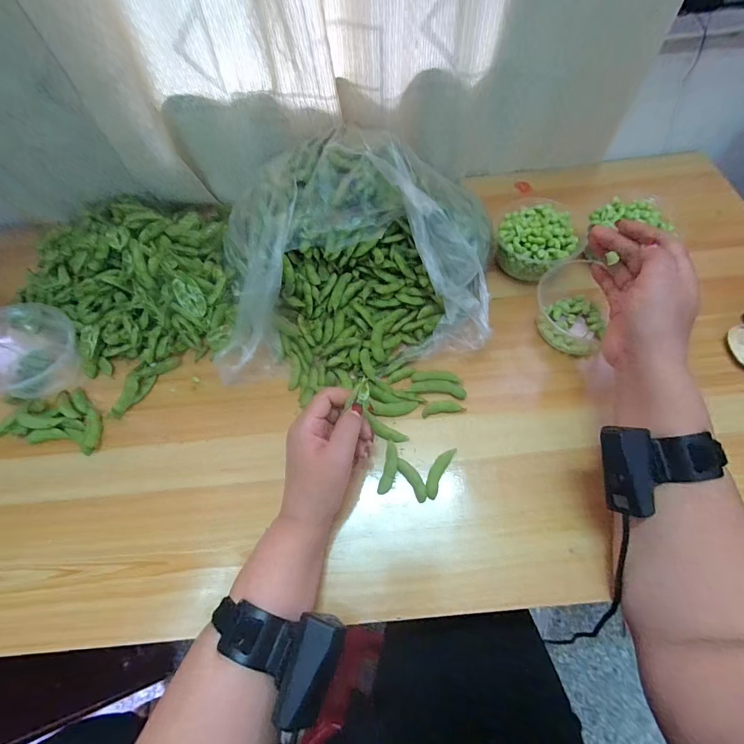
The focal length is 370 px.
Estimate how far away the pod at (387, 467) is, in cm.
38.9
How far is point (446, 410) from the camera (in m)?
0.417
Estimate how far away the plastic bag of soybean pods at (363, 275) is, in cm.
45.3
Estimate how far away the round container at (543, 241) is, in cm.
48.4
